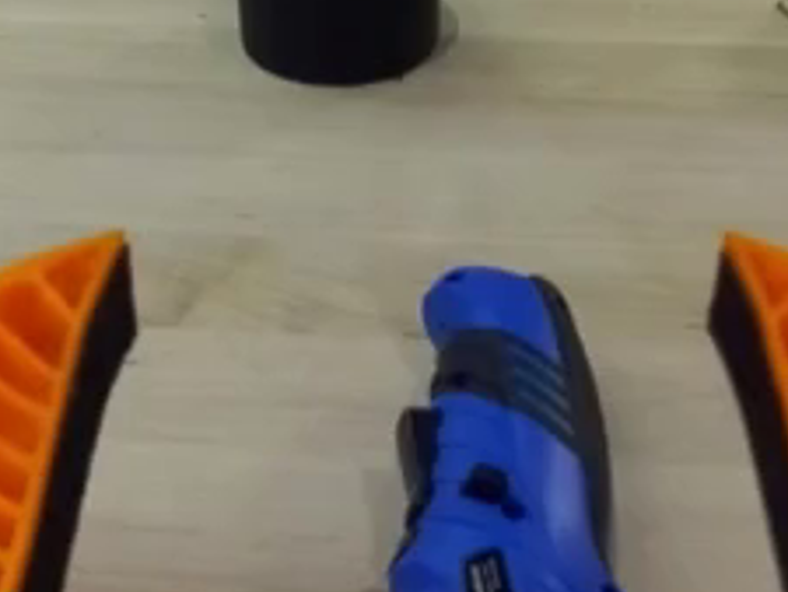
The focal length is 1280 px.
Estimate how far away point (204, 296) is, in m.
0.417
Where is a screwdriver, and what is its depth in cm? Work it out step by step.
Position in the image: (502, 569)
Endpoints: (393, 553), (611, 553)
Apparent size = 611 - 393 = 218 px
Physical size ≈ 5.1 cm
Depth = focal length * physical size / apparent size = 1280 * 5.1 / 218 = 29.9 cm
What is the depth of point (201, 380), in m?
0.389
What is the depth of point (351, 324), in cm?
40.9
